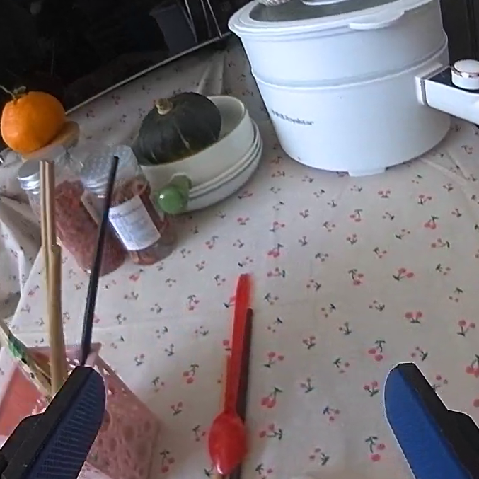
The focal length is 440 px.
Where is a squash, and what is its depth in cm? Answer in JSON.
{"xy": [182, 123], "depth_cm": 45.9}
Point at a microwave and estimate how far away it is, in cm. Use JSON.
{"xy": [93, 2], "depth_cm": 49.1}
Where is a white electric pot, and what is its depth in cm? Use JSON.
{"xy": [359, 88], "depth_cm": 37.1}
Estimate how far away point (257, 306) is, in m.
0.376
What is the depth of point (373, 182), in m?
0.444
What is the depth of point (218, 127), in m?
0.487
